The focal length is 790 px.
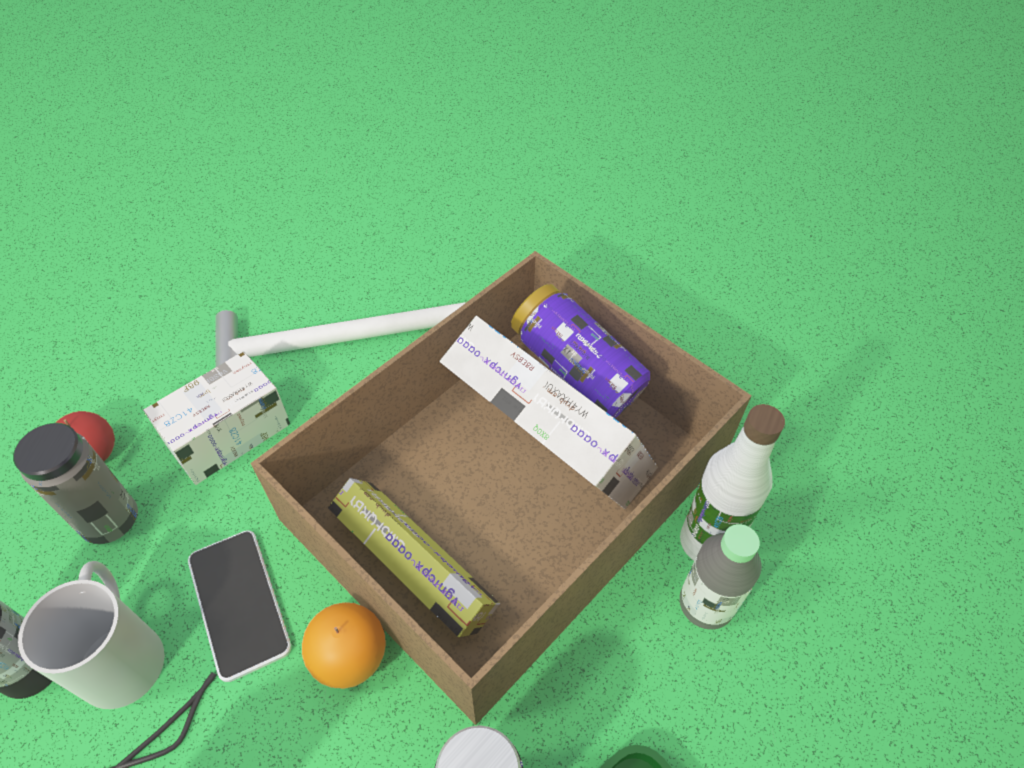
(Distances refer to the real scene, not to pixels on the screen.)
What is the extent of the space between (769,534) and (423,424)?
40.2 cm

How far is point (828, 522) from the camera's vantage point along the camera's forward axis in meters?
0.849

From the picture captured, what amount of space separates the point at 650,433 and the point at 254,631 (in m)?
0.473

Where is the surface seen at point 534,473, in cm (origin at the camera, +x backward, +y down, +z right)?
(-87.9, 10.0, 2.5)

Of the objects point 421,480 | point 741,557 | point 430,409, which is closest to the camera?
point 741,557

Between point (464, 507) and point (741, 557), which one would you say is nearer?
point (741, 557)

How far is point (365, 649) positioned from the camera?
70.5 centimetres

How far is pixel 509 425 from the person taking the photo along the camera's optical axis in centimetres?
91.7

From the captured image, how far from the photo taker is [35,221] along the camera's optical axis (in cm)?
112.1

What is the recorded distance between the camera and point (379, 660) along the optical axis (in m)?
0.722

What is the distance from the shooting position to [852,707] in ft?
2.415

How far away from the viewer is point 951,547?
2.731 ft

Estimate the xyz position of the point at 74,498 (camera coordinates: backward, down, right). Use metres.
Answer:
(-0.748, 0.109, -0.416)

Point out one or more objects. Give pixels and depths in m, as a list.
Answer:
- box (414, 557): 0.763 m
- bottle (734, 481): 0.697 m

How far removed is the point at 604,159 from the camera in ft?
3.974

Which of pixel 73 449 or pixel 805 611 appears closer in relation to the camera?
pixel 73 449

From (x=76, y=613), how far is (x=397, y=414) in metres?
0.364
